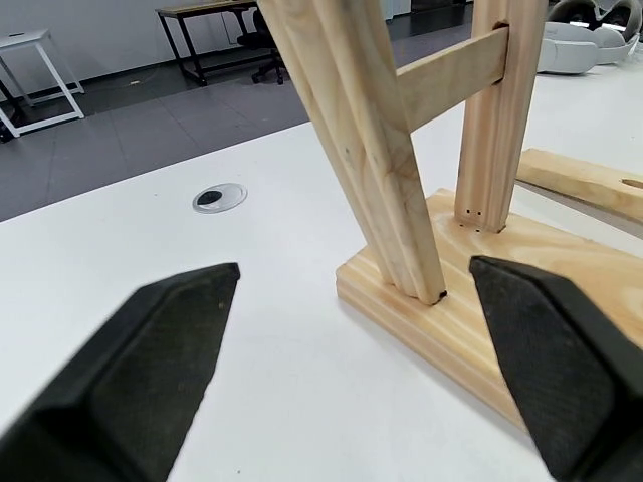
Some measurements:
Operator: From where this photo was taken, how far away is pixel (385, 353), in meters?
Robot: 0.205 meters
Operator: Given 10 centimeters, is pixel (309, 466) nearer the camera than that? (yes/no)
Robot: No
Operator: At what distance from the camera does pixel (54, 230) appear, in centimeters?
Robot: 33.2 centimeters
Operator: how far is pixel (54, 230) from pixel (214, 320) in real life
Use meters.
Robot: 0.376 meters
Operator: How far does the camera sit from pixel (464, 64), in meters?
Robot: 0.150 meters
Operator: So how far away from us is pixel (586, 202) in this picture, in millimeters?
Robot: 299 millimeters
